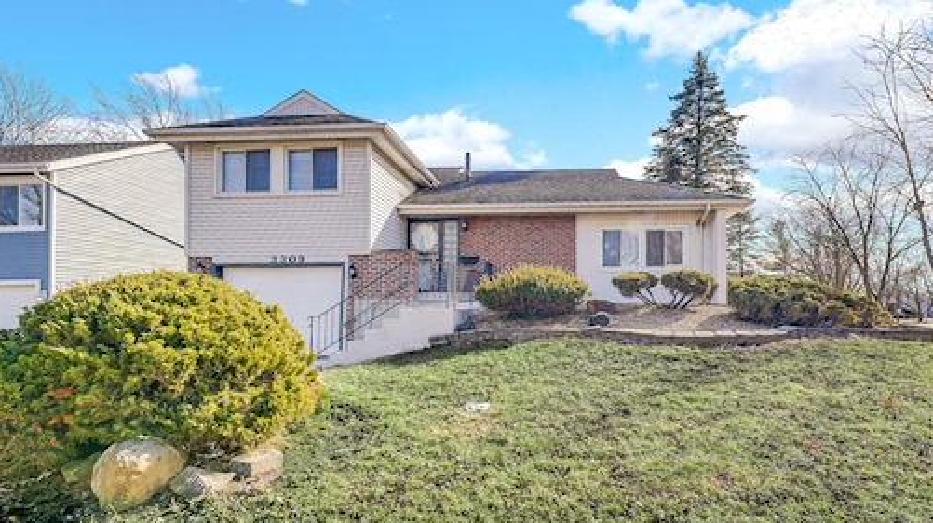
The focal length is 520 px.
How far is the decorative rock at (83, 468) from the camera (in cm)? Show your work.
Edge pixels: (60, 471), (100, 456)
Physical size ≈ 33.4 cm
Size in pixels = sqrt((100 - 60)^2 + (471 - 456)^2) = 43 px
Distance from the camera = focal length * physical size / size in pixels = 520 * 33.4 / 43 = 403.9 cm
